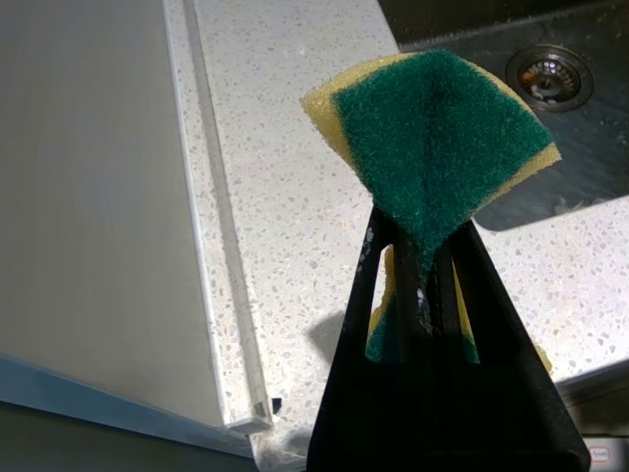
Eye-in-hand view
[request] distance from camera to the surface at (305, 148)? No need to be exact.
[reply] 35 centimetres
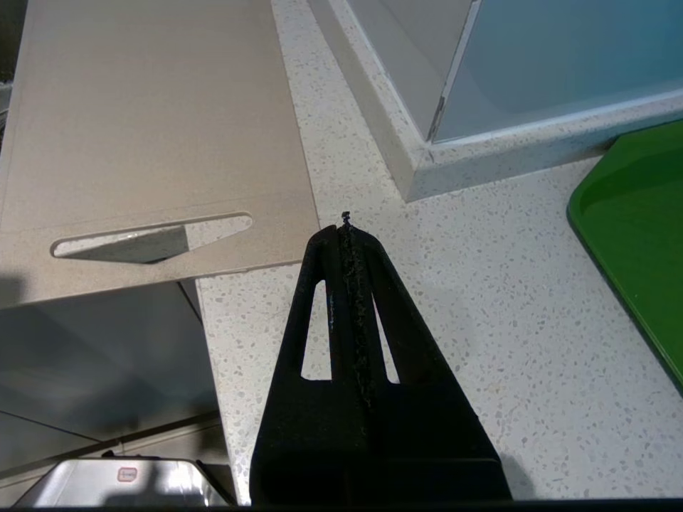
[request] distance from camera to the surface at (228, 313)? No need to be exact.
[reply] 31 centimetres
